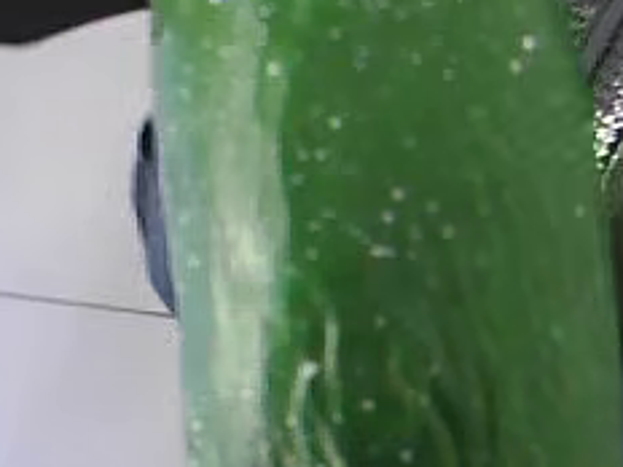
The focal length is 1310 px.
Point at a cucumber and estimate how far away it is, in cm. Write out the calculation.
Pixel: (382, 181)
Opposite edges: (190, 400), (619, 377)
Span in the image = sqrt((619 - 190)^2 + (400 - 377)^2) = 430 px
Real span: about 3.6 cm
Depth = focal length * real span / span in the image = 1310 * 3.6 / 430 = 11.0 cm
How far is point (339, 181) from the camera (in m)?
0.102
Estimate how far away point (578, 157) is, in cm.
11.2
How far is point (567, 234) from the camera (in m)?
0.110
